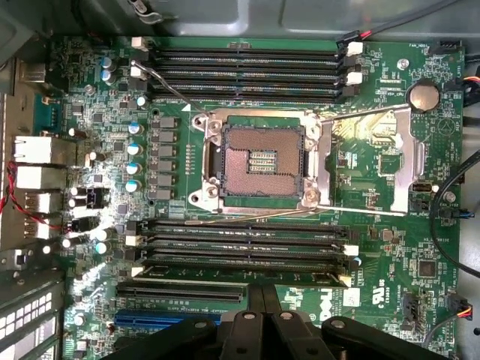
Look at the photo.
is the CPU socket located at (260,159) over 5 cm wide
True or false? True
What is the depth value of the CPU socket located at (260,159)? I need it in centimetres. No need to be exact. 21
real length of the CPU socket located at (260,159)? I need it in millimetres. 135
